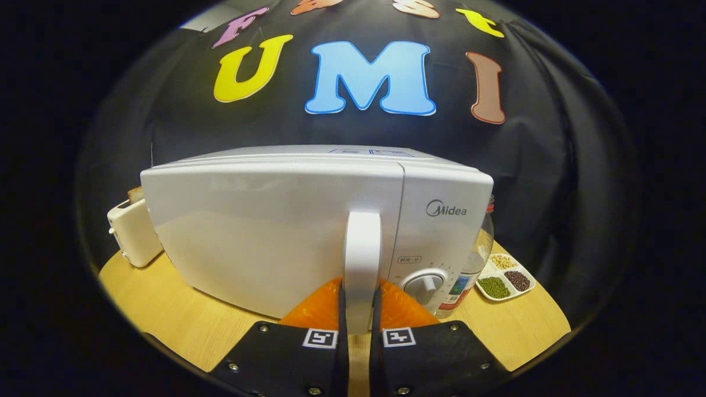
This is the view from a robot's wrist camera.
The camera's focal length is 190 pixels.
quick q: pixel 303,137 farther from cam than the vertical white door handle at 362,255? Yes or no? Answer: yes
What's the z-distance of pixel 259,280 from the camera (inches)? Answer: ~5.8 inches
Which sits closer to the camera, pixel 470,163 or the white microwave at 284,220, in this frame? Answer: the white microwave at 284,220
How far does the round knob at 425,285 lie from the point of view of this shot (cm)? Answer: ~12.7 centimeters
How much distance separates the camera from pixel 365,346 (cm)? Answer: ~16.9 centimeters
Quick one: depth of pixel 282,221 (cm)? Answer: ~11.8 centimeters
